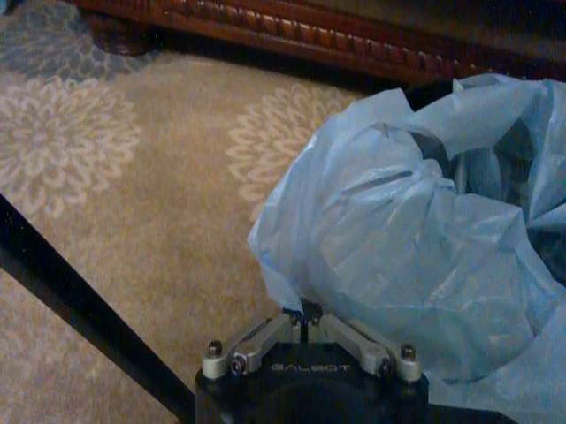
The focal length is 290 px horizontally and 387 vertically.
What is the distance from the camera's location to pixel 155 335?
0.370 m

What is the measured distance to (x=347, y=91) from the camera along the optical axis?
30.31 inches

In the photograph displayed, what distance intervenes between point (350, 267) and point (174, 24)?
646 mm

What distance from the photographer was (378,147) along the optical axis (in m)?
0.174

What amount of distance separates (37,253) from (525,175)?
0.310 meters

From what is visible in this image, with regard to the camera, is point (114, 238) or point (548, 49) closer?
point (114, 238)

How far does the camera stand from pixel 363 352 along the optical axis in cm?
12.3

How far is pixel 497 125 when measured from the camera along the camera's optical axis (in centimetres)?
21.0

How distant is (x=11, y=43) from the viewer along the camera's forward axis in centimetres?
65.3

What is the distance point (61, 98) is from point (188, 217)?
0.365 metres

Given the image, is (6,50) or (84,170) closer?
(84,170)

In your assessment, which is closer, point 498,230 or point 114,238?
point 498,230

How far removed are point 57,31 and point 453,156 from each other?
0.907m

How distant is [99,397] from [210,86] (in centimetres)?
53.1

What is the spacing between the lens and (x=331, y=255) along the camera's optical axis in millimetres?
170

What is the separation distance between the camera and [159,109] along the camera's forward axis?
0.611 meters

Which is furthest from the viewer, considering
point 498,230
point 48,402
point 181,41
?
point 181,41

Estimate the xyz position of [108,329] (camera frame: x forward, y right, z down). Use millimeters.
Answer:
(160, -101, 48)

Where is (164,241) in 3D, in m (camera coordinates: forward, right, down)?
(0.446, -0.192, 0.032)

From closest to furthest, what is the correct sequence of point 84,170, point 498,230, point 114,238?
point 498,230 → point 114,238 → point 84,170

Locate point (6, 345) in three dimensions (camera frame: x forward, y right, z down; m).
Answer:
(0.333, -0.328, 0.115)

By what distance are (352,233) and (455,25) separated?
24.71 inches

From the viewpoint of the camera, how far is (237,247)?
46.0 cm
